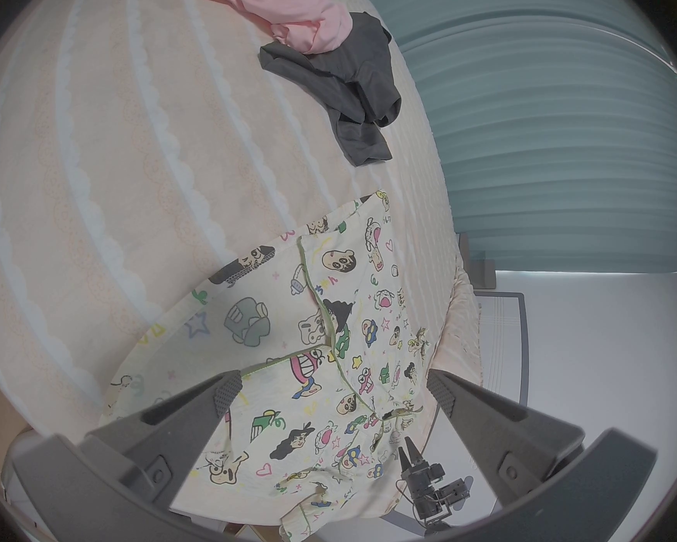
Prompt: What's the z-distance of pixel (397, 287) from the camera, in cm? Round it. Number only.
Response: 39

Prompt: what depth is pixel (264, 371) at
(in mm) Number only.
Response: 176

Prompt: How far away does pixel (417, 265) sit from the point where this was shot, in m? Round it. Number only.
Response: 0.52

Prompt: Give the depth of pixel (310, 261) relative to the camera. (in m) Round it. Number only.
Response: 0.22

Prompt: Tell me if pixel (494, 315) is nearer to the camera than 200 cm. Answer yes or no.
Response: Yes.

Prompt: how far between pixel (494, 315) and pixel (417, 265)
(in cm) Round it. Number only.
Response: 101

